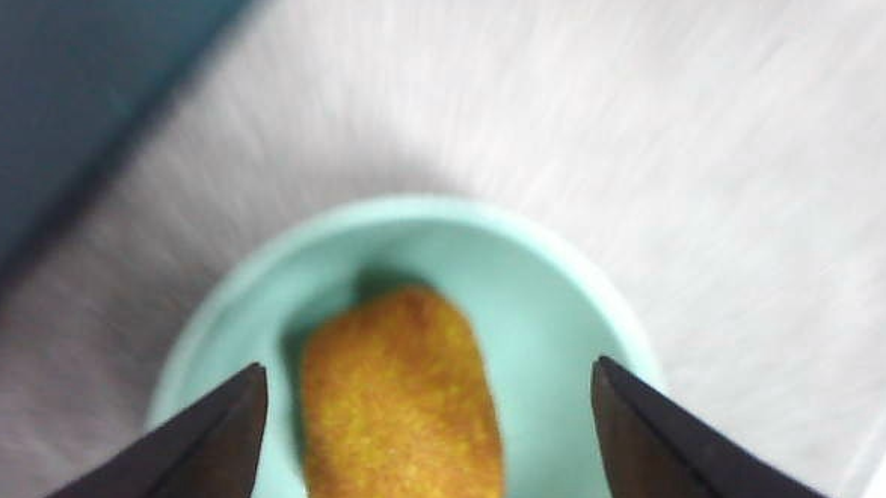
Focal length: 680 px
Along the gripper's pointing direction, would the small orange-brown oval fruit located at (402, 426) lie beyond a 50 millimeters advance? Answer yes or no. No.
